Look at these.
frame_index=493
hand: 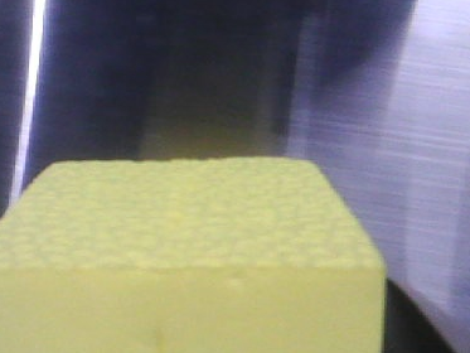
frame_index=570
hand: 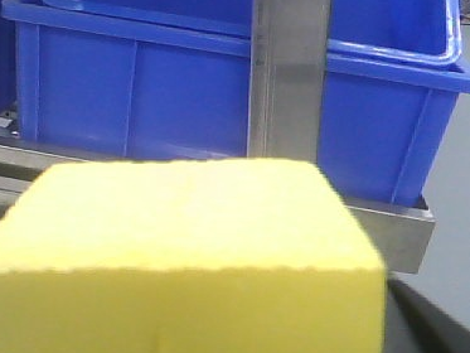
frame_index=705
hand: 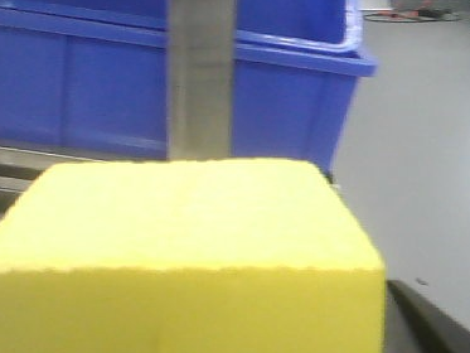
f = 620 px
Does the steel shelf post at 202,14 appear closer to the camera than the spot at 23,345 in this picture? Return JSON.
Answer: {"value": false}
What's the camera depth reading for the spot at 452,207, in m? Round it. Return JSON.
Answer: {"value_m": 2.24}
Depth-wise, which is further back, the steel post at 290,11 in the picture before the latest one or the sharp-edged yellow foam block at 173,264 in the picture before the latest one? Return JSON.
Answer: {"value": "steel post"}
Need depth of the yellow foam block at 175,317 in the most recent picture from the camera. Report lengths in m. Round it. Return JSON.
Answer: {"value_m": 0.08}
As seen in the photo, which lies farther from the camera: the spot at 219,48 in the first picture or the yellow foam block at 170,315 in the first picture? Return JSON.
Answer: {"value": "spot at 219,48 in the first picture"}
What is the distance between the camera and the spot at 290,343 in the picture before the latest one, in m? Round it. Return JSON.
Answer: {"value_m": 0.08}
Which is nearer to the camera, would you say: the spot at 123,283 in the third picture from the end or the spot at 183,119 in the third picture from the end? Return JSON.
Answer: {"value": "spot at 123,283 in the third picture from the end"}
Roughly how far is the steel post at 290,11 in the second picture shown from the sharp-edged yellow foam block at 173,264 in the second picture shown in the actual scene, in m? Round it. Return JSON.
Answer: {"value_m": 0.47}
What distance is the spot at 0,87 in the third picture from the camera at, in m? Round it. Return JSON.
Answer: {"value_m": 0.67}
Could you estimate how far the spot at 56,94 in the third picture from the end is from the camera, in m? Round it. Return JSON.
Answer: {"value_m": 0.18}
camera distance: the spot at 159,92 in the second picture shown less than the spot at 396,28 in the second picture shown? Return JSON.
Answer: {"value": true}
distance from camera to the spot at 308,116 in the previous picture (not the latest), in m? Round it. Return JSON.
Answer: {"value_m": 0.56}
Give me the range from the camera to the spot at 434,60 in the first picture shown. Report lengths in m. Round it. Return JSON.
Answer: {"value_m": 0.18}
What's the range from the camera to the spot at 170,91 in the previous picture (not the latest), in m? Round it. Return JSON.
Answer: {"value_m": 0.63}
